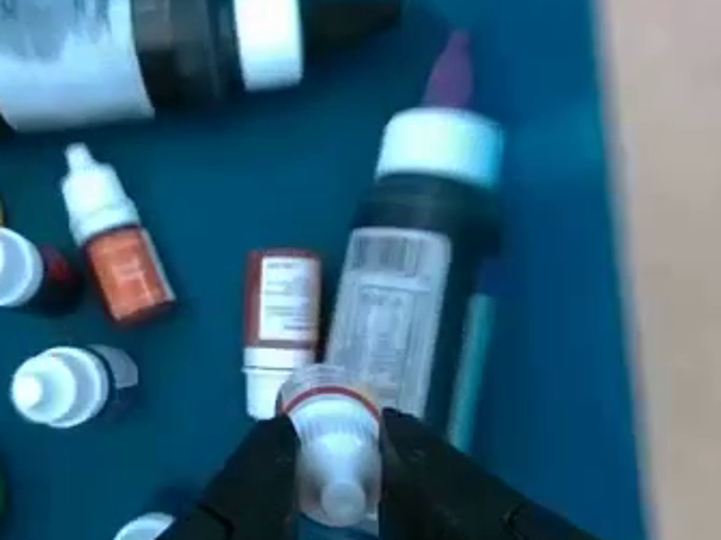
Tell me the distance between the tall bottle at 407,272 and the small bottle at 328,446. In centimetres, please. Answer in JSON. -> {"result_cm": 7.0}
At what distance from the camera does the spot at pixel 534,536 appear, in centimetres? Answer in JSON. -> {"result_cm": 6.7}
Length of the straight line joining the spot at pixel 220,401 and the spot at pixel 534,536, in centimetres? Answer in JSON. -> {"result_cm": 13.6}
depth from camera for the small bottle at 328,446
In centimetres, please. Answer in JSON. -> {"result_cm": 9.3}
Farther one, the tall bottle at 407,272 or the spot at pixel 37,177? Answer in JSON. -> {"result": "spot at pixel 37,177"}
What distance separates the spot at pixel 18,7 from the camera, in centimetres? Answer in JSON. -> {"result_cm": 15.7}
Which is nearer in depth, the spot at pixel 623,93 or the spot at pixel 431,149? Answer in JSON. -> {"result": "spot at pixel 431,149"}
